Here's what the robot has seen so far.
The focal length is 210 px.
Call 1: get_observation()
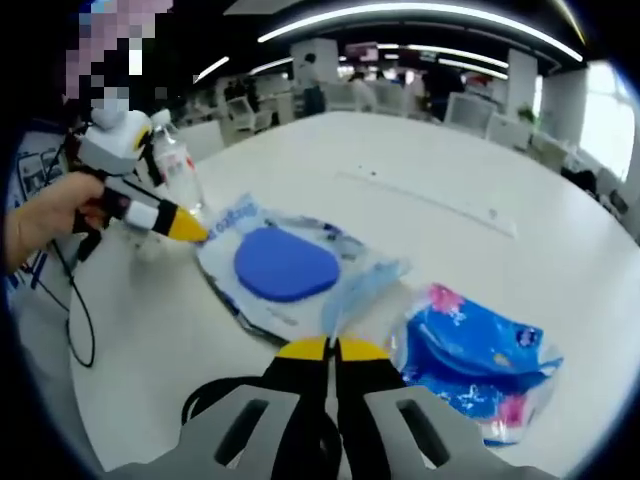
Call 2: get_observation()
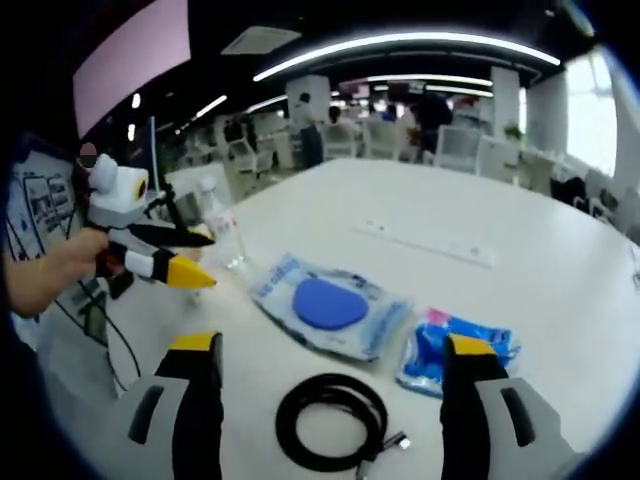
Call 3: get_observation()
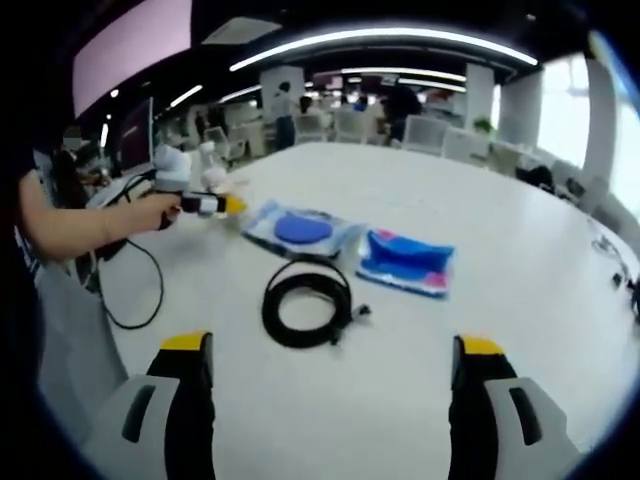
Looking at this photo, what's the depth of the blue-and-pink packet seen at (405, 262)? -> ~28.4 cm
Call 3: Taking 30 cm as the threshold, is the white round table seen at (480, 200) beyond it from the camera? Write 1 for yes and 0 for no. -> 1
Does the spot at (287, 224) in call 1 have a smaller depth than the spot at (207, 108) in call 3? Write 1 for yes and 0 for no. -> 1
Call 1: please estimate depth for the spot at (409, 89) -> ~185.7 cm
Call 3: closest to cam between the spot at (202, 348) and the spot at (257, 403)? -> The spot at (202, 348)
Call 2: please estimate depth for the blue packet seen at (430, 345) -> ~18.4 cm
